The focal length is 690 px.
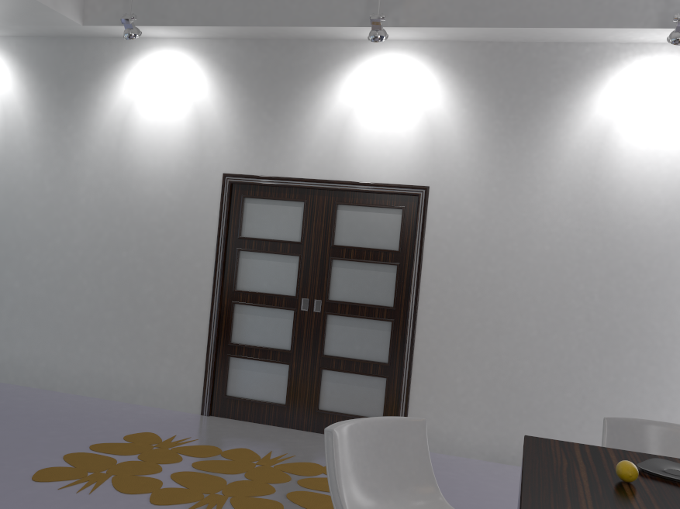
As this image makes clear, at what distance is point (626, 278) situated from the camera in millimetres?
4955

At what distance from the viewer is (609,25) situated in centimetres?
476

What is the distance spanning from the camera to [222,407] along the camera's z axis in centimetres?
581

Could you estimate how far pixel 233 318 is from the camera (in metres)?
5.83

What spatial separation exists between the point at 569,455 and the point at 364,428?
777 mm

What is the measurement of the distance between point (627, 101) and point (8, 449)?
16.1ft

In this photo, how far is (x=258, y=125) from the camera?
5.78 metres

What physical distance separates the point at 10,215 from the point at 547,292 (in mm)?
4819

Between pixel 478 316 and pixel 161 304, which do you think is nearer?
pixel 478 316

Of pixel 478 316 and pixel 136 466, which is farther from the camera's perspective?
pixel 478 316

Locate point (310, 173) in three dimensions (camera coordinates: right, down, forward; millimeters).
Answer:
(-240, -665, 5644)

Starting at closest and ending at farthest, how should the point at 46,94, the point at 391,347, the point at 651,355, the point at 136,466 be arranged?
the point at 136,466 → the point at 651,355 → the point at 391,347 → the point at 46,94

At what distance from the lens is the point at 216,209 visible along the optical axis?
5.86 meters

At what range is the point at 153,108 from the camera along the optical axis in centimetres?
605

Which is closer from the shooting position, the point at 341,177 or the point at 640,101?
the point at 640,101

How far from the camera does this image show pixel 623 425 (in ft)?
10.6

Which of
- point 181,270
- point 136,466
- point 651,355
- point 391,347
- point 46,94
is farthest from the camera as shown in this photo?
point 46,94

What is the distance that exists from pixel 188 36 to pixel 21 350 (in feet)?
10.6

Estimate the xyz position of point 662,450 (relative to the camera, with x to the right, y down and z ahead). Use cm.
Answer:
(151, 92, 317)

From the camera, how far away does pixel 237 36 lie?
228 inches

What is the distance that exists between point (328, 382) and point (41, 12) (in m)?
3.80

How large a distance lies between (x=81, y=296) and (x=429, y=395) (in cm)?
322

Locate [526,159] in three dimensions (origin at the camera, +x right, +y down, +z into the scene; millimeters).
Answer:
(1406, -720, 5178)
